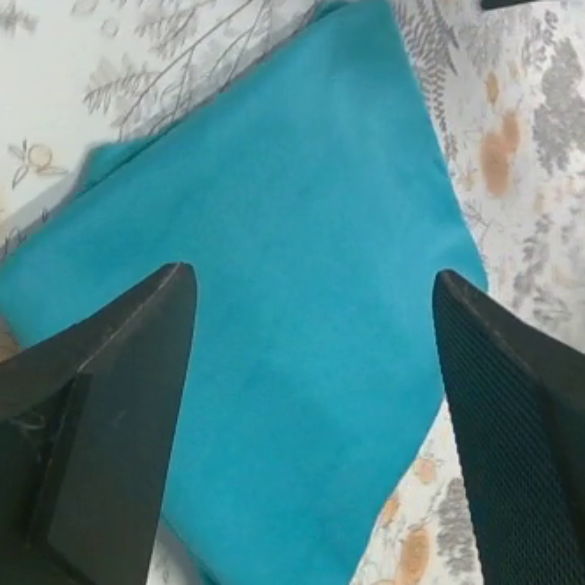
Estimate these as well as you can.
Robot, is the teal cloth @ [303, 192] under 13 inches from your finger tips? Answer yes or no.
Yes
